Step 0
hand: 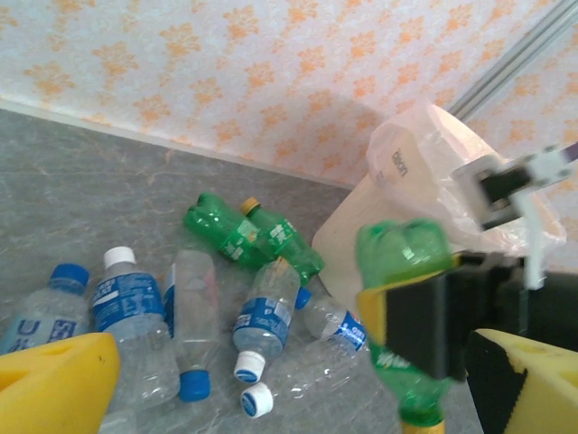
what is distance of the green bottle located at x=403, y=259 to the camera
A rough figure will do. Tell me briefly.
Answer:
The depth is 22 centimeters.
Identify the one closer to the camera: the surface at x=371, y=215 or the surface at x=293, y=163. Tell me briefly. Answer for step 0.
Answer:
Closer: the surface at x=371, y=215
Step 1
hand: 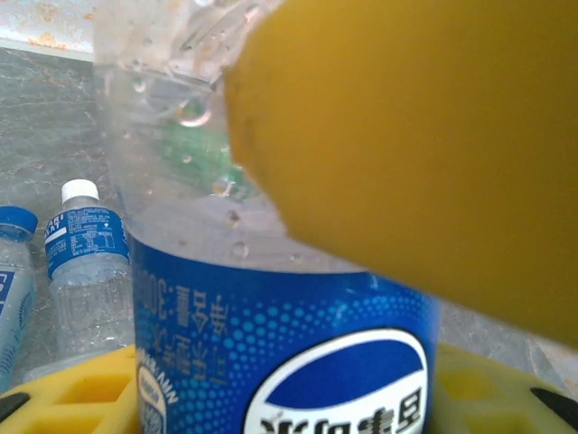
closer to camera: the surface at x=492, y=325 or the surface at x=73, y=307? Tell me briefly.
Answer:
Pretty sure it's the surface at x=73, y=307.
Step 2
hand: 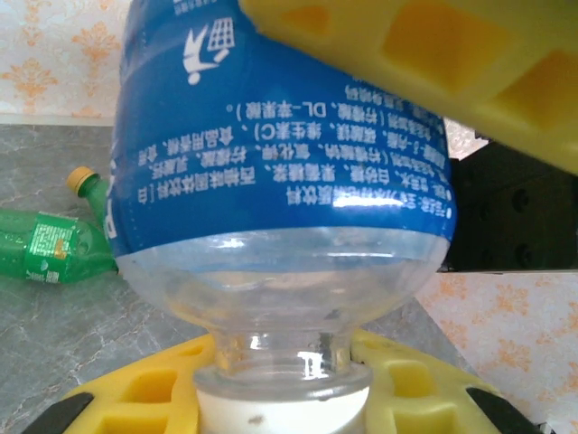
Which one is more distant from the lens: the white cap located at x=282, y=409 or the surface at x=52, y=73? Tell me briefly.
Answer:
I'd go with the surface at x=52, y=73.
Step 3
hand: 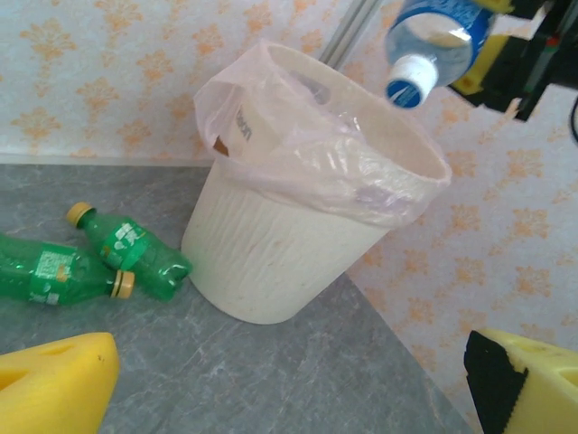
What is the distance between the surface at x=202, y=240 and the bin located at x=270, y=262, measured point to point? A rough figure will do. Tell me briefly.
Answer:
Around 10 centimeters, point to point.
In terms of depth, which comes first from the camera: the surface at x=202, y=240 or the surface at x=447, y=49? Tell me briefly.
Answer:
That's the surface at x=447, y=49.
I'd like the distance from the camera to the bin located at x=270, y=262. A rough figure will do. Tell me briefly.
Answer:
It's 41 centimeters away.
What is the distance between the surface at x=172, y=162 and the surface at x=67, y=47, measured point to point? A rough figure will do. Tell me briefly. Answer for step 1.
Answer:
Best guess: 57 centimeters.
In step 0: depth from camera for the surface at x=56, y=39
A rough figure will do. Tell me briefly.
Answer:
The depth is 46 centimeters.
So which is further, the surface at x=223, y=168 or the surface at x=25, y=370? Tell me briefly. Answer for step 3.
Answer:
It's the surface at x=223, y=168.
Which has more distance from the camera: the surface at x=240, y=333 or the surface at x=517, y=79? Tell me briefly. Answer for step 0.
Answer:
The surface at x=517, y=79 is deeper.
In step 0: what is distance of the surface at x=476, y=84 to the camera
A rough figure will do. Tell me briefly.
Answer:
Roughly 79 centimeters.
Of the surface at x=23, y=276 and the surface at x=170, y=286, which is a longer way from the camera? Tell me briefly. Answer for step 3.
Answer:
The surface at x=170, y=286 is further.
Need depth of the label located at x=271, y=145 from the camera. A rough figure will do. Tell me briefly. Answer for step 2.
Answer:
That's 5 centimeters.
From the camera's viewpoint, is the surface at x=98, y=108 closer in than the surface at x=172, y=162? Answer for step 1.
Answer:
Nope
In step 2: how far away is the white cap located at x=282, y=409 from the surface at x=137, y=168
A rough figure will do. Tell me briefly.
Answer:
approx 4 centimeters
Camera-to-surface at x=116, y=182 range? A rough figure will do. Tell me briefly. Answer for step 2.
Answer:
Roughly 7 centimeters.
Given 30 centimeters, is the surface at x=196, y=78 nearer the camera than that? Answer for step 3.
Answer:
Nope
